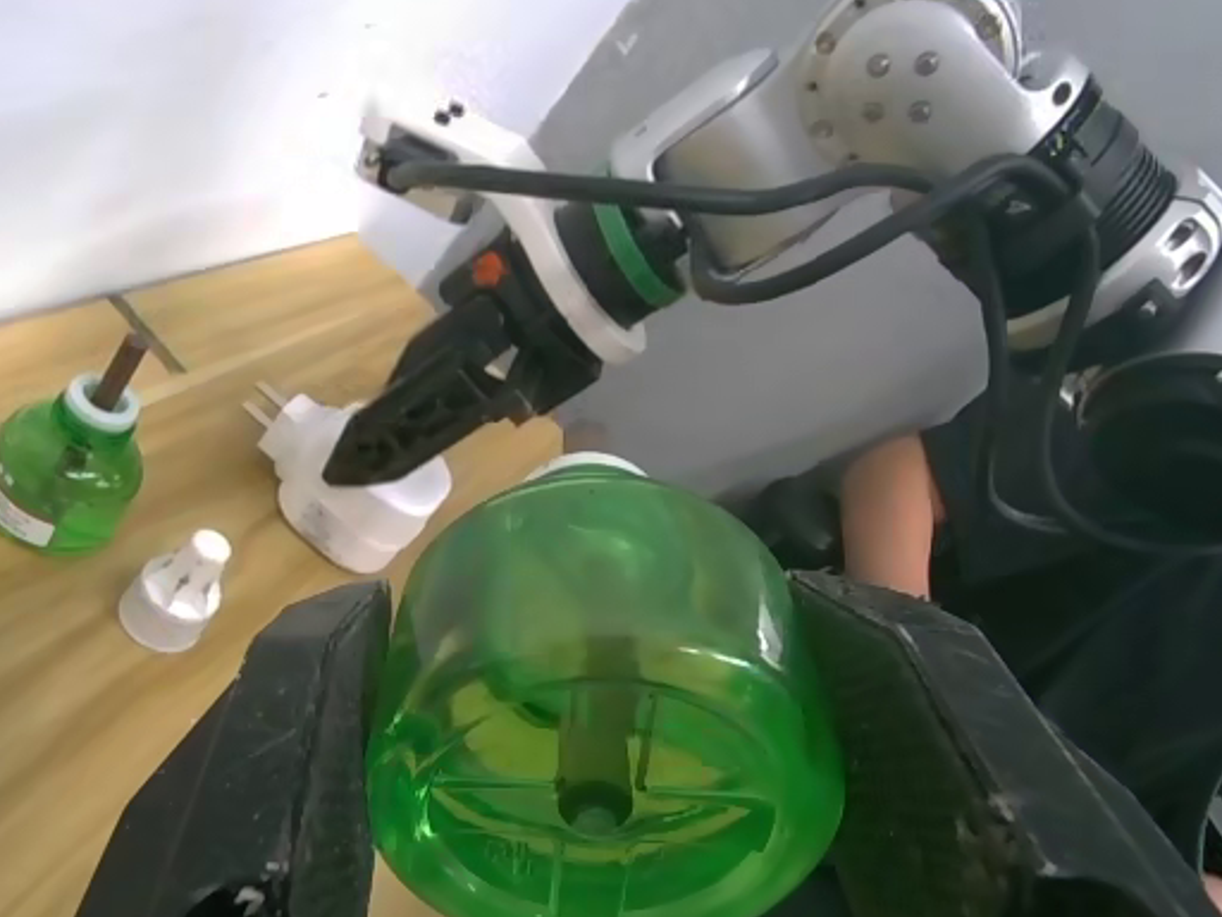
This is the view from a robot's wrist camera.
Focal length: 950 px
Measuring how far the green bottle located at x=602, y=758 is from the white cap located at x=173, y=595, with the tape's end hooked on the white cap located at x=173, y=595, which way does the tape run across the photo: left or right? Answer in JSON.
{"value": "right"}
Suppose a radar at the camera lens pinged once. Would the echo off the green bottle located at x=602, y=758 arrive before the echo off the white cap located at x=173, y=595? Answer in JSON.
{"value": "yes"}
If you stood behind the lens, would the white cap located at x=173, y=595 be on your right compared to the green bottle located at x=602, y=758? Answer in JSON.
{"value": "no"}
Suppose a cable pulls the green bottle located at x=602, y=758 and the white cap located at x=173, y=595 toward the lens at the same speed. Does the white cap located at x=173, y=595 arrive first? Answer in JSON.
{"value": "no"}
